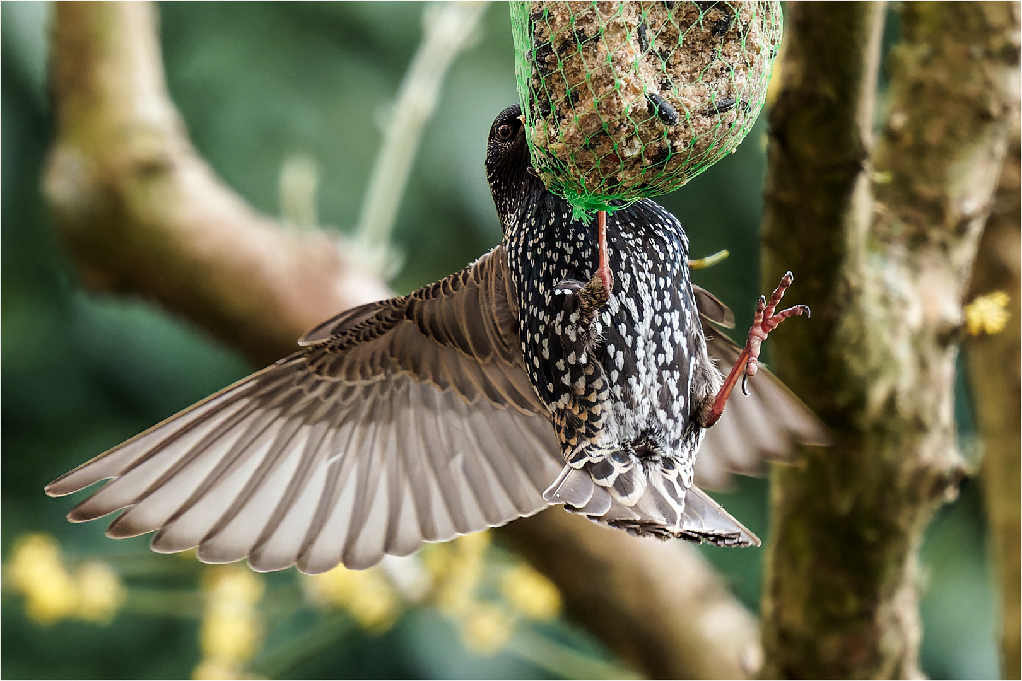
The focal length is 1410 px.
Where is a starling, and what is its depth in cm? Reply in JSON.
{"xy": [469, 407], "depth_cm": 38.4}
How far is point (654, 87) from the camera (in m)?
0.266
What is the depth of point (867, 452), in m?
0.360
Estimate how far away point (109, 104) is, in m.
0.472
